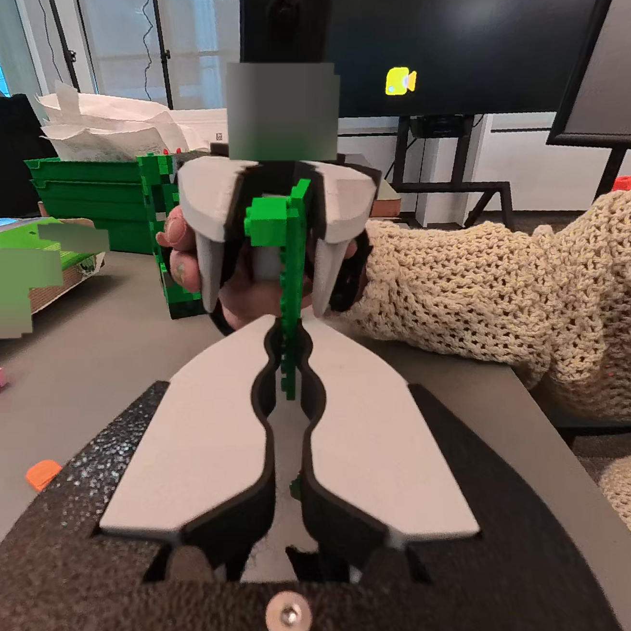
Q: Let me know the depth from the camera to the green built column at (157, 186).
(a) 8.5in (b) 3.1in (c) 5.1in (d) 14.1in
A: d
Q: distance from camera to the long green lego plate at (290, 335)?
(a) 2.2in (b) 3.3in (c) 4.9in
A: c
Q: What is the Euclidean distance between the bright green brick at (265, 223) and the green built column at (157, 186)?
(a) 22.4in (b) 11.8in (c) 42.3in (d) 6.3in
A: b
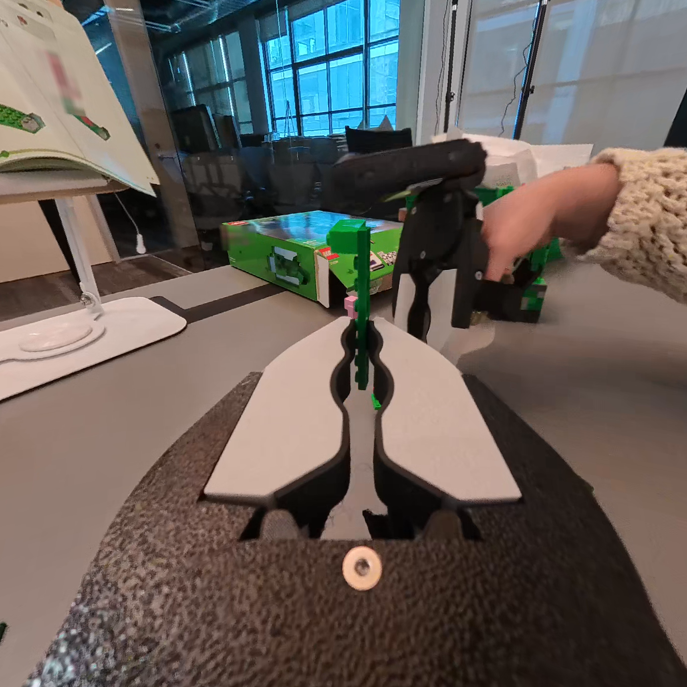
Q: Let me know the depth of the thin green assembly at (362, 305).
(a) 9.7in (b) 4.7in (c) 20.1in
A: b
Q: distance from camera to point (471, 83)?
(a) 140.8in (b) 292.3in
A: a
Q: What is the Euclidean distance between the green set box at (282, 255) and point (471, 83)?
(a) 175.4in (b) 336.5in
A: a
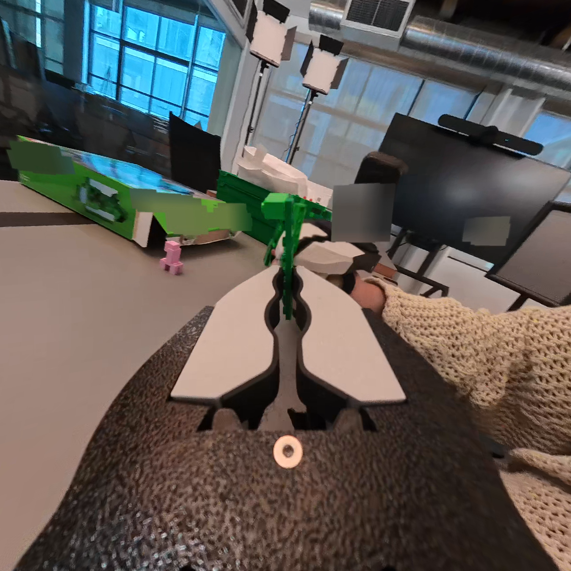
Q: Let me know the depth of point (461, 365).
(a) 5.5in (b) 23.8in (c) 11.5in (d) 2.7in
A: c
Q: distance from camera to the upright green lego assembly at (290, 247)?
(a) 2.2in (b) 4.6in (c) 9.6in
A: b
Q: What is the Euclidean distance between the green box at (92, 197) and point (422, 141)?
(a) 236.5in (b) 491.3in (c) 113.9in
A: c
